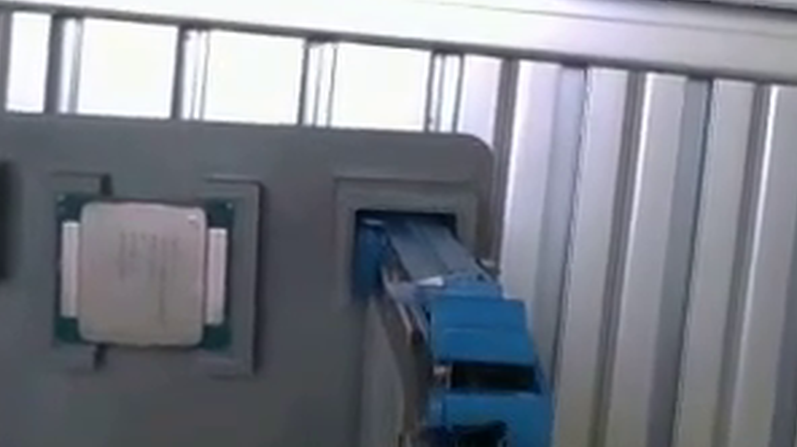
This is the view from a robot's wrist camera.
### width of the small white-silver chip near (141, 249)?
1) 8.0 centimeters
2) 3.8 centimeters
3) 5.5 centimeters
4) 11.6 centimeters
2

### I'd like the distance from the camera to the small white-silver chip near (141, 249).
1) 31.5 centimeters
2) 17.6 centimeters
1

